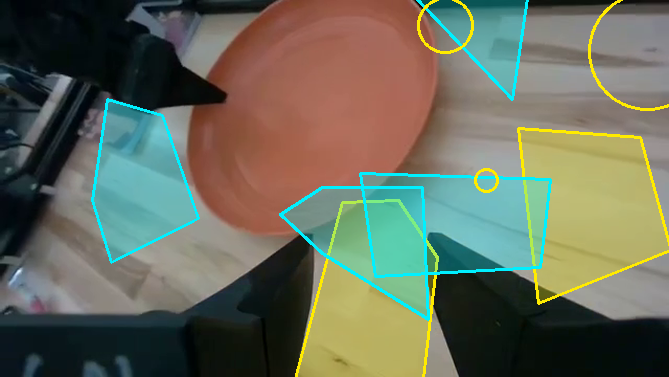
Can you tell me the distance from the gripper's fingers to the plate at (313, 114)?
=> 23.3 cm
